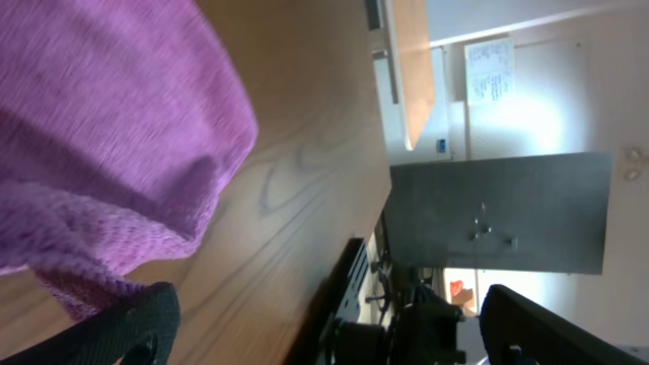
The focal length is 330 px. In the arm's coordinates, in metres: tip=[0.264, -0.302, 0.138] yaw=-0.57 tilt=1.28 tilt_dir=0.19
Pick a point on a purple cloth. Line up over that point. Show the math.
Purple cloth: at (129, 126)
Going straight down, the gripper lands at: (27, 285)
Offset right in the image ≈ 0.029 m
Offset up in the image ≈ 0.090 m
Image right, in the arm's axes = (cos(yaw), sin(yaw)) = (cos(-0.57), sin(-0.57)) = (0.842, -0.540)
Image up, in the arm's axes = (-sin(yaw), cos(yaw)) = (0.540, 0.842)
Move = offset right · image right + offset up · image up = 0.029 · (0.842, -0.540) + 0.090 · (0.540, 0.842) = (0.073, 0.060) m
Target = tip + move = (0.264, -0.302) + (0.073, 0.060) = (0.337, -0.242) m
Length of the move = √(0.073² + 0.060²) = 0.094 m
Lined up before the move (within 0.02 m)? 0.094 ≥ 0.02, so no
